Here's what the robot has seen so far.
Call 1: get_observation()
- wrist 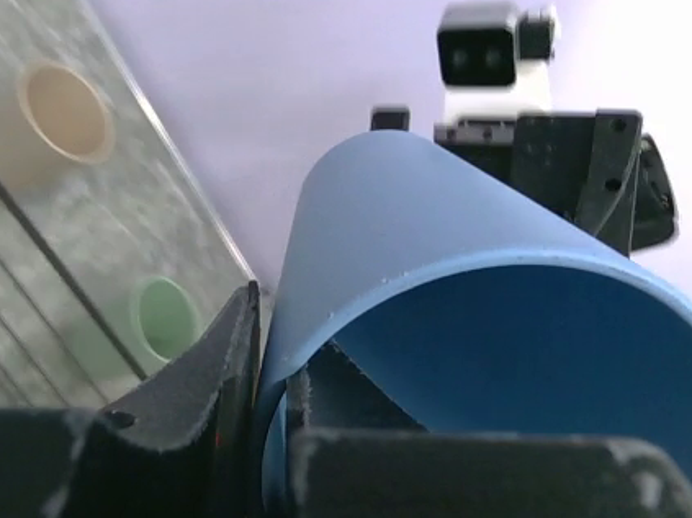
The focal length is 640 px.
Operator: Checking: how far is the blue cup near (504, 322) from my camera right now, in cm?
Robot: ~17.9 centimetres.
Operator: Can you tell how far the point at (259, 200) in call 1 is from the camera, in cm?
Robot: ~89.5 centimetres.
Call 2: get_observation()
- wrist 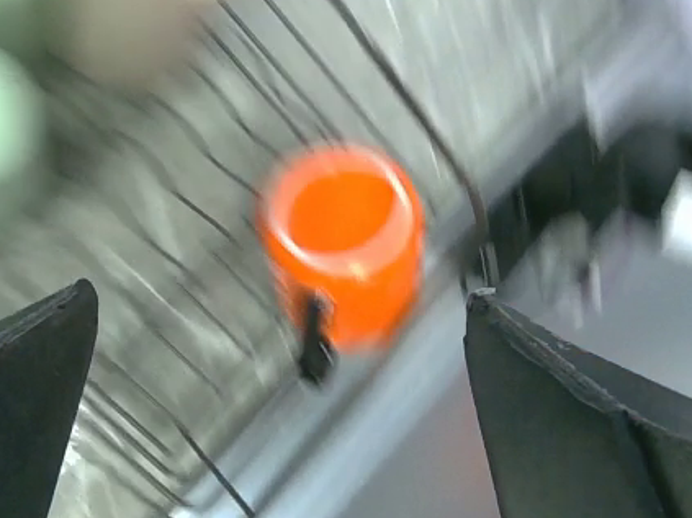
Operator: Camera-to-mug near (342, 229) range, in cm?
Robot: ~33.5 centimetres.
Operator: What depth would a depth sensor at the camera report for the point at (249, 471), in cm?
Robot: ~43.9 centimetres.
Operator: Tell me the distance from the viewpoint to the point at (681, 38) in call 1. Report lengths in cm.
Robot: ~71.3 centimetres.
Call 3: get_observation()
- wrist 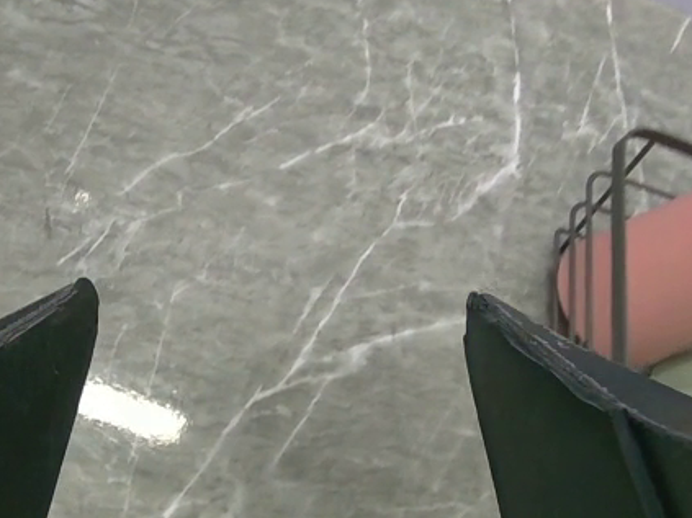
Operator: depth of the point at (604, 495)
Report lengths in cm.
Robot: ~8.3 centimetres.
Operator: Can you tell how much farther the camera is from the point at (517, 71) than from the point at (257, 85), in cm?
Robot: ~8.5 centimetres.
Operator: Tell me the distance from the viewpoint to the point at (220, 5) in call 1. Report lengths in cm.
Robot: ~78.6 centimetres.
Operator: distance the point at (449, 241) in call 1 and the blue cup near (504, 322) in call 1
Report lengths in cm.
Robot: ~8.3 centimetres.
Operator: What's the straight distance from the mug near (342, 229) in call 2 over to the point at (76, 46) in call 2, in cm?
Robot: ~18.4 centimetres.
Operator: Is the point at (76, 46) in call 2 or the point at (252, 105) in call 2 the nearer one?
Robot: The point at (76, 46) in call 2.
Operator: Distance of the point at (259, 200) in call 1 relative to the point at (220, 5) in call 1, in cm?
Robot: ~26.4 centimetres.
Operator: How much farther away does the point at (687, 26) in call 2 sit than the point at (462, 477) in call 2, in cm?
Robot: ~14.7 centimetres.
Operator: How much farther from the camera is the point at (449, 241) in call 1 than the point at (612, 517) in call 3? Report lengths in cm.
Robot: 2.1 centimetres.
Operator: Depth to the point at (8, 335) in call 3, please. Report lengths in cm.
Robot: ~10.7 centimetres.
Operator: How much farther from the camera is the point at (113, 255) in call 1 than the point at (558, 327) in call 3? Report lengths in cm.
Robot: 22.5 centimetres.
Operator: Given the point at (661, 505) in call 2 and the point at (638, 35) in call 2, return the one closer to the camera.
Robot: The point at (661, 505) in call 2.
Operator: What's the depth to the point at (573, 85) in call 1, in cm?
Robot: ~75.2 centimetres.
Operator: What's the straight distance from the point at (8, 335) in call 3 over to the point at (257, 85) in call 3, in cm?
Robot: ~35.6 centimetres.
